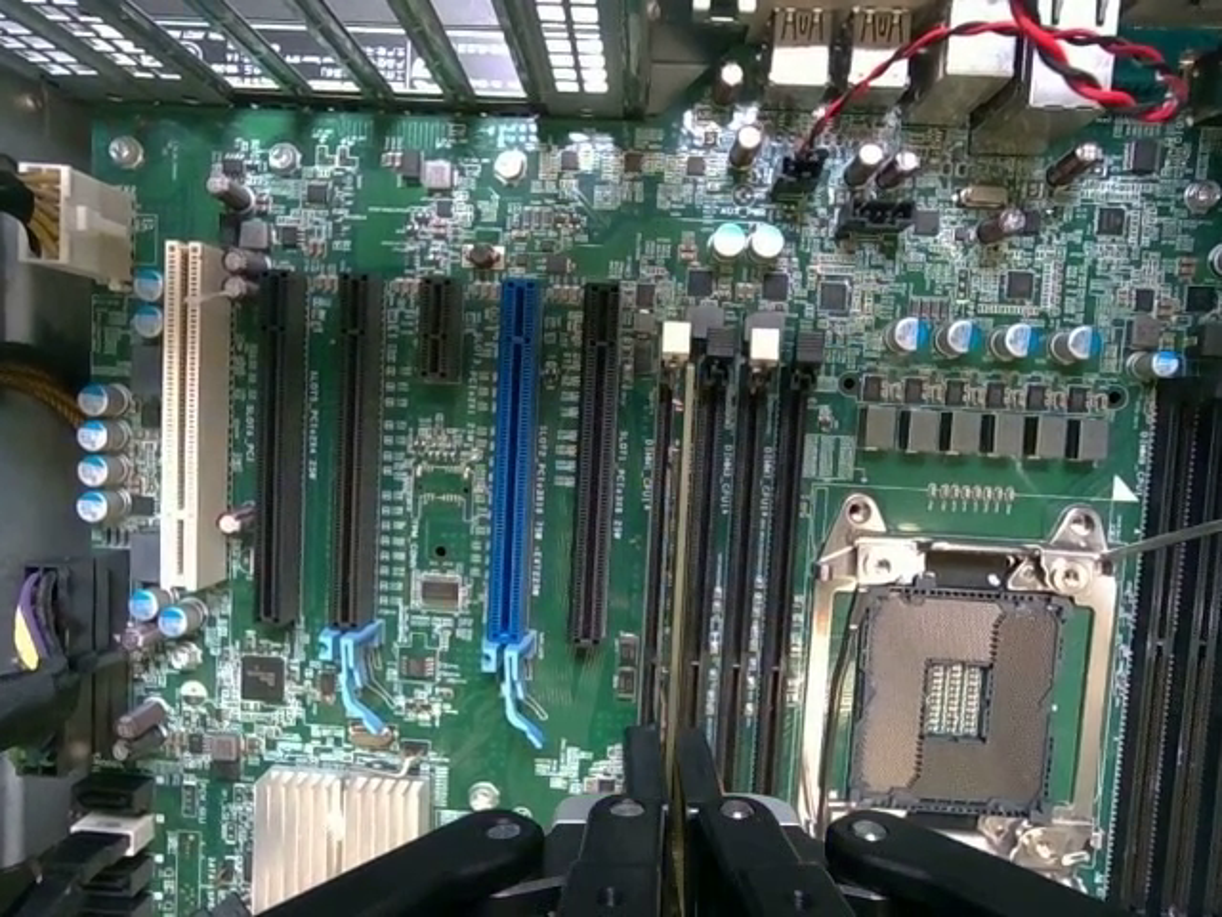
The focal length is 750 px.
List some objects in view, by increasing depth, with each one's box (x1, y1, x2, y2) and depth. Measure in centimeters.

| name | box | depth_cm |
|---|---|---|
| white power connector | [19, 162, 136, 288] | 17.9 |
| black expansion slot | [752, 365, 815, 795] | 18.1 |
| white expansion slot | [160, 241, 231, 590] | 18.1 |
| black expansion slot | [672, 353, 733, 728] | 18.2 |
| blue expansion slot | [481, 279, 542, 747] | 19.0 |
| black expansion slot | [569, 283, 621, 650] | 19.0 |
| black expansion slot | [418, 277, 466, 384] | 19.0 |
| black expansion slot | [254, 271, 309, 627] | 19.1 |
| black expansion slot | [714, 365, 771, 789] | 19.1 |
| black expansion slot | [328, 273, 386, 629] | 19.3 |
| black expansion slot | [1109, 380, 1222, 915] | 19.3 |
| black expansion slot | [640, 367, 676, 724] | 19.5 |
| green motherboard | [94, 99, 1222, 915] | 19.5 |
| silver metal heatsink | [252, 766, 432, 913] | 19.6 |

